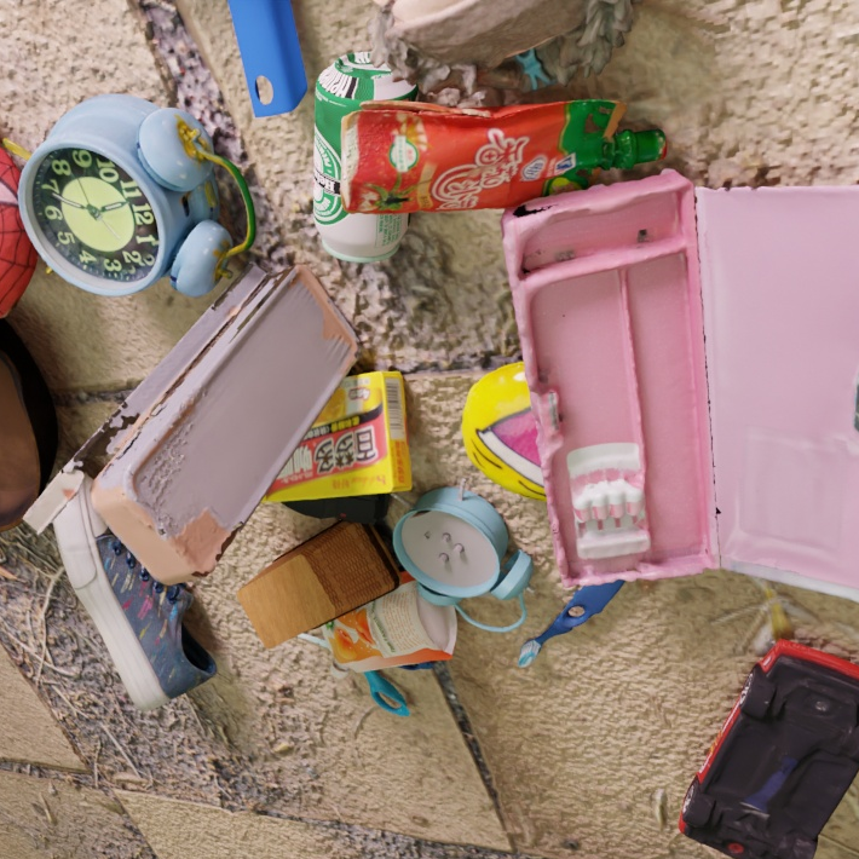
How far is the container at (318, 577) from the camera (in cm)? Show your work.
Edges: (248, 618), (386, 544)
Real span ≈ 11.3 cm
Span in pixels = √((386 - 248)² + (618 - 544)²) = 157 px
Focal length ≈ 1110 px
Distance = focal length · real span / span in pixels = 1110 · 11.3 / 157 = 79.9 cm
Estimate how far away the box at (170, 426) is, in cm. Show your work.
Edges: (25, 519), (351, 327)
Real span ≈ 21.5 cm
Span in pixels = √((351 - 25)² + (519 - 327)²) = 378 px
Distance = focal length · real span / span in pixels = 1110 · 21.5 / 378 = 63.1 cm
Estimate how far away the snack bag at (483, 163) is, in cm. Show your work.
Edges: (341, 154), (666, 152)
Real span ≈ 15.5 cm
Span in pixels = √((666 - 341)² + (154 - 152)²) = 325 px
Distance = focal length · real span / span in pixels = 1110 · 15.5 / 325 = 52.9 cm
